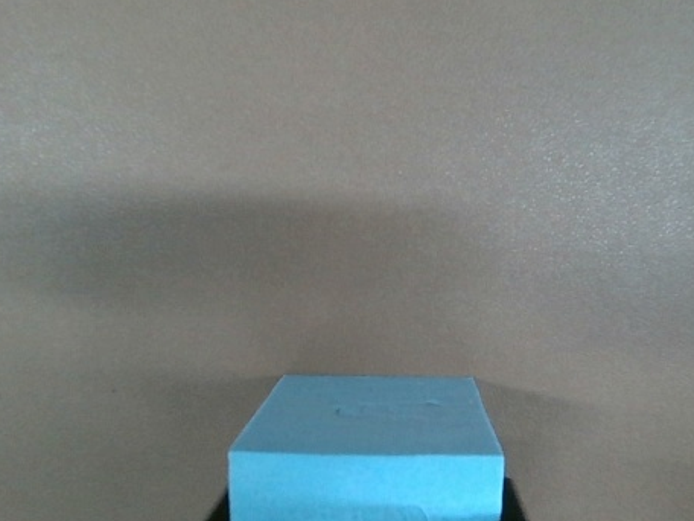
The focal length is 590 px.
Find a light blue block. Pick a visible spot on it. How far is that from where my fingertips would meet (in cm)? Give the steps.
Where the fingertips would meet: at (371, 505), depth ≈ 16.4 cm
Light blue block: at (367, 479), depth ≈ 12.6 cm
Forward = object depth - fingertip depth = 12.6 - 16.4 = -3.8 cm
Right of the fingertips ≈ 0.2 cm
Down from the fingertips ≈ -1.9 cm
Distance = √(forward² + right² + down²) = √((-3.8)² + 0.2² + (-1.9)²) = 4.3 cm
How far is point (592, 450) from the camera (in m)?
0.19
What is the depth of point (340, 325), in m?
0.18
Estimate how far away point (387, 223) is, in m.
0.18
